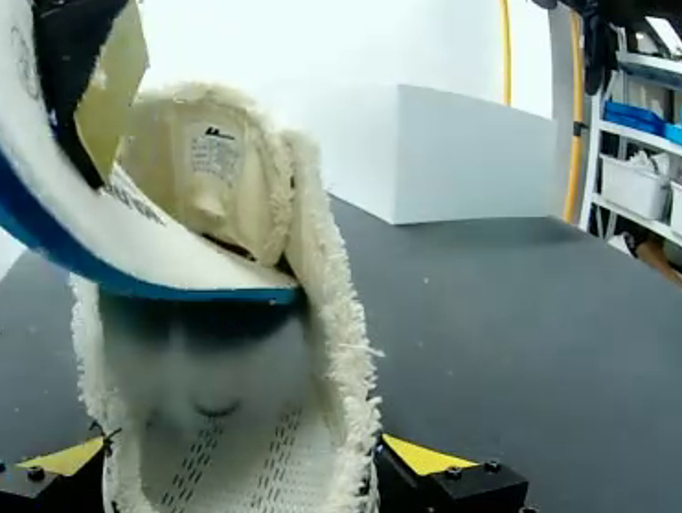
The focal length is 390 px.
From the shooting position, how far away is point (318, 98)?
487 millimetres

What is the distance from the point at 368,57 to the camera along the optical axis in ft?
5.146

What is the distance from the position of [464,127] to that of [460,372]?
29.8cm

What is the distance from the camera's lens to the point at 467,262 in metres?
0.311

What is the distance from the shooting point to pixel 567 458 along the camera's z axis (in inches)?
4.86

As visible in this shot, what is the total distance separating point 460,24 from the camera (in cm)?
165.9

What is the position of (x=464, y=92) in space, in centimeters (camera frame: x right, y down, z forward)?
(65.5, -82.4, 177.8)

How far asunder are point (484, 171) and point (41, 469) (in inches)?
18.13

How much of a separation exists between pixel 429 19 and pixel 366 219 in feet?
5.547

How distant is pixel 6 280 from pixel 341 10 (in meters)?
1.667

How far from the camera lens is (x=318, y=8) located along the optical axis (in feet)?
4.651

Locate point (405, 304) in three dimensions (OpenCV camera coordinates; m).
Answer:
(0.040, 0.028, 0.235)

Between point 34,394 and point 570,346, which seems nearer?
point 34,394

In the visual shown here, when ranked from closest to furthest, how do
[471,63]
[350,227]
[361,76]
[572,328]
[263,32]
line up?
1. [572,328]
2. [350,227]
3. [263,32]
4. [361,76]
5. [471,63]

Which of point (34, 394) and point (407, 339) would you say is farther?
point (407, 339)

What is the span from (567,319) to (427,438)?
0.161 metres

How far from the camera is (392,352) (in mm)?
188

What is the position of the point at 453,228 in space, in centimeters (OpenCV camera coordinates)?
(11.9, -3.1, 39.9)

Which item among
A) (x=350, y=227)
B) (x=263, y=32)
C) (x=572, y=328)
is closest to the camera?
(x=572, y=328)

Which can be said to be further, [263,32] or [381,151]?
[263,32]

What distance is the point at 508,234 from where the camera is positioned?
404 millimetres

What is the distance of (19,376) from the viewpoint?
0.134 m

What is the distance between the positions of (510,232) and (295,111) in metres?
0.353
